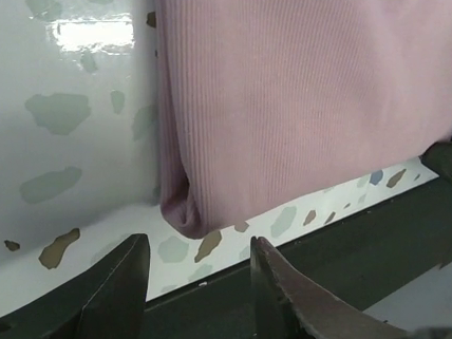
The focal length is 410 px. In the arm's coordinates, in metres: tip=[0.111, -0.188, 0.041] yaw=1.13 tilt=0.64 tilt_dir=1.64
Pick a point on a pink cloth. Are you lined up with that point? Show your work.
Pink cloth: pixel (321, 37)
Going straight down, the gripper lands at: (174, 215)
Error right in the image: about 0.068 m
Error up in the image: about 0.061 m
Image right, in the arm's axes = (cos(yaw), sin(yaw)) = (cos(1.13), sin(1.13)) = (0.427, 0.904)
Image up, in the arm's axes = (-sin(yaw), cos(yaw)) = (-0.904, 0.427)
Move = error right * image right + error up * image up = 0.068 * (0.427, 0.904) + 0.061 * (-0.904, 0.427) = (-0.026, 0.088) m
Goal = tip + move = (0.111, -0.188) + (-0.026, 0.088) = (0.085, -0.100) m
Length of the move = sqrt((-0.026)^2 + 0.088^2) = 0.092 m
Lined up (within 0.02 m)? 0.092 >= 0.02, so no
